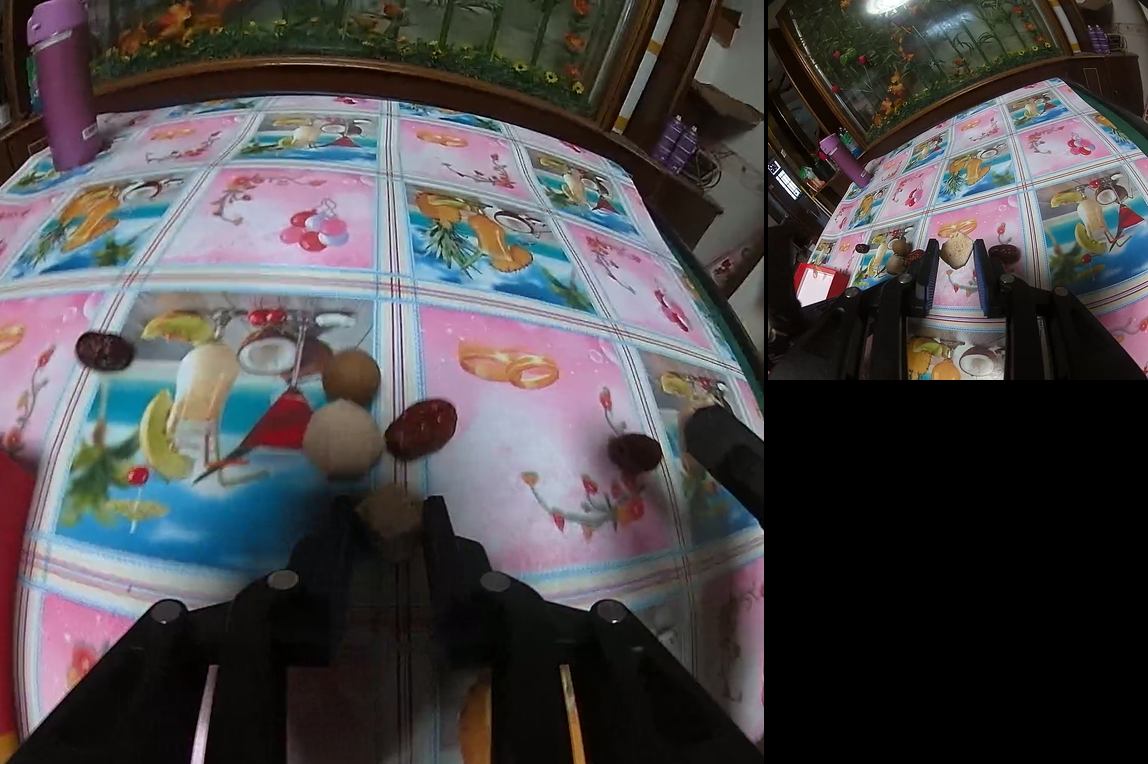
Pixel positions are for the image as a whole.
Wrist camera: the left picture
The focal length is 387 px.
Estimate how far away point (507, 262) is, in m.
0.224
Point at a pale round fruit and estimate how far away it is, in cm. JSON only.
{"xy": [343, 440], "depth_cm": 12.3}
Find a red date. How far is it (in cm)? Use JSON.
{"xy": [421, 428], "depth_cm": 13.7}
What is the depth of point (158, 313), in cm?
15.8
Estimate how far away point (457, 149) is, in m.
0.317
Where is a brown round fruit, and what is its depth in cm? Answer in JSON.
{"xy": [350, 374], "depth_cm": 14.1}
